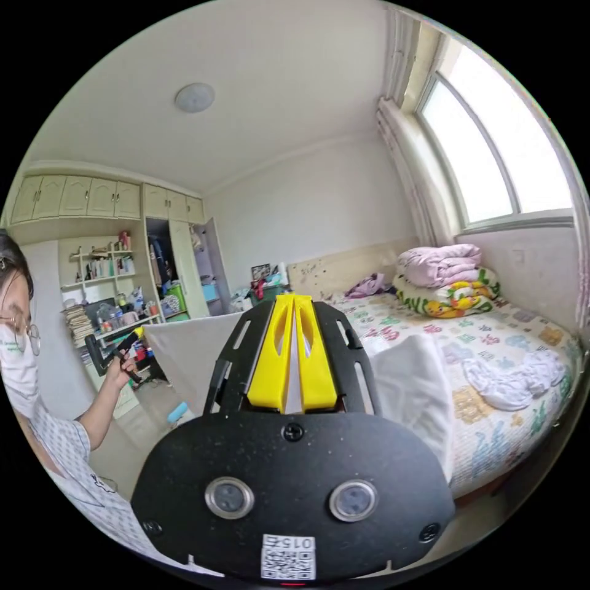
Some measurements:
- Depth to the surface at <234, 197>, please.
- 2.69 m
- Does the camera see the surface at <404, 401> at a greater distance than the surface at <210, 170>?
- no
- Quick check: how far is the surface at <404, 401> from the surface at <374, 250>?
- 2.39 m
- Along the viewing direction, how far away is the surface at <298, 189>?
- 2.40 m
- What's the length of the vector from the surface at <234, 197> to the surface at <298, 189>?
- 1.18 m
